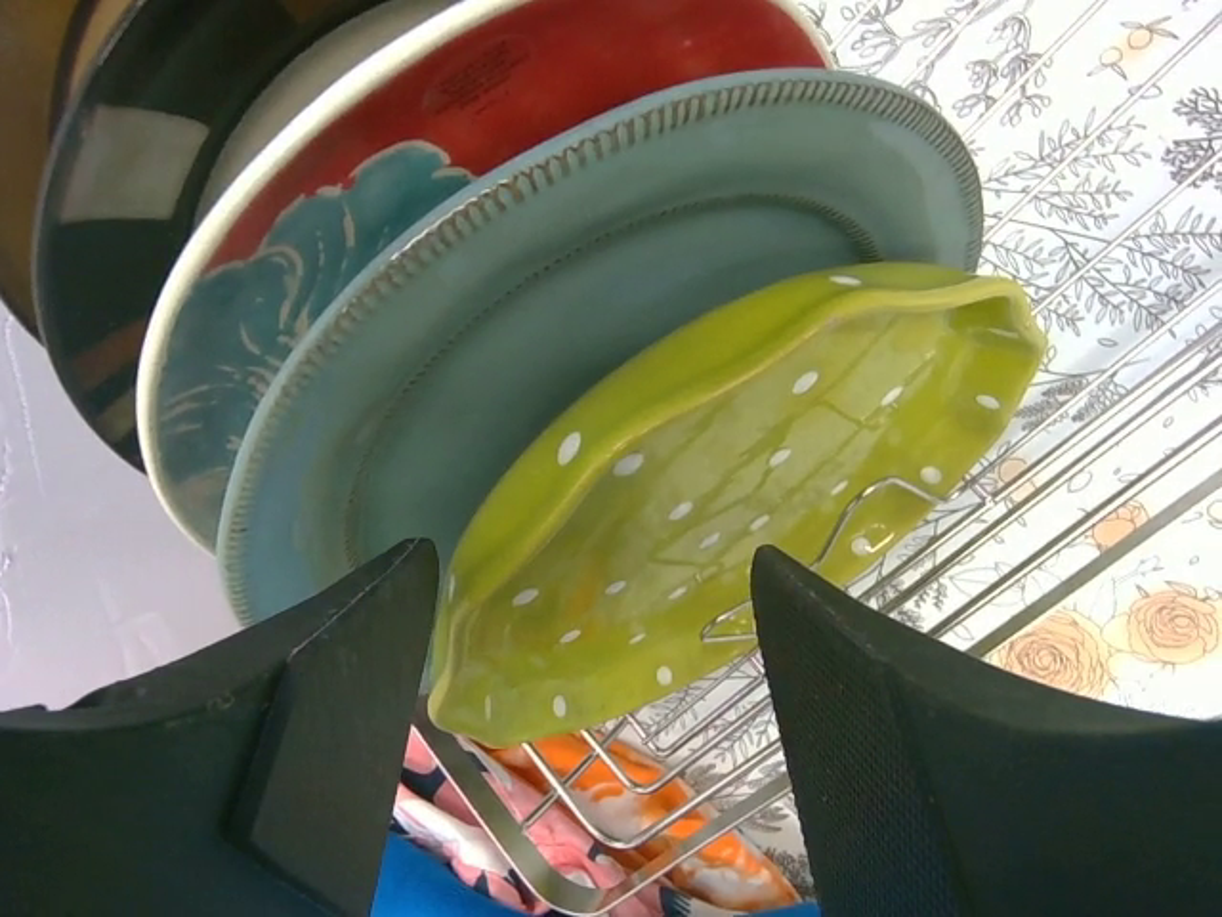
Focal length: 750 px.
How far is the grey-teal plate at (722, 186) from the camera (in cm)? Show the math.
Physical span ≈ 16.3 cm
Edges: (223, 504), (932, 109)
Span in the image = √((932 − 223)² + (504 − 109)²) = 812 px
Distance = focal length × physical span / span in the image = 750 × 16.3 / 812 = 15.1 cm
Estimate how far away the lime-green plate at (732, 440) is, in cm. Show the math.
Physical span ≈ 15.9 cm
Edges: (430, 703), (982, 277)
Span in the image = √((982 − 430)² + (703 − 277)²) = 697 px
Distance = focal length × physical span / span in the image = 750 × 15.9 / 697 = 17.1 cm
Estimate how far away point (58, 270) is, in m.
0.15
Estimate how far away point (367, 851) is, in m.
0.11
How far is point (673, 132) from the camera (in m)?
0.13
